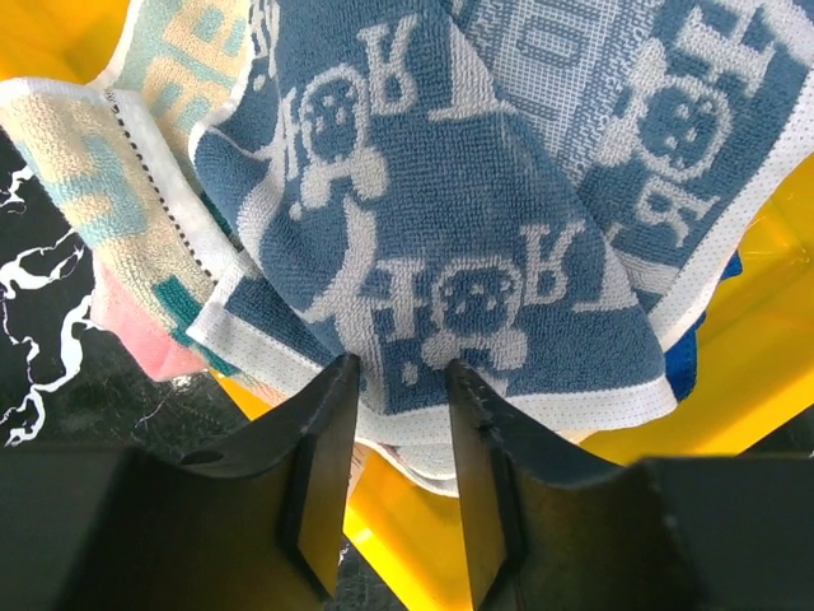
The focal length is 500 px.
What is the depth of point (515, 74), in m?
0.129
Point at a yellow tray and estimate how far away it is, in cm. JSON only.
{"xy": [756, 368], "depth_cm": 19.4}
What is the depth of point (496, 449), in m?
0.081
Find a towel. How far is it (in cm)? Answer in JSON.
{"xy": [402, 213], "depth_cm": 13.3}
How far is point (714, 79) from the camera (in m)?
0.126
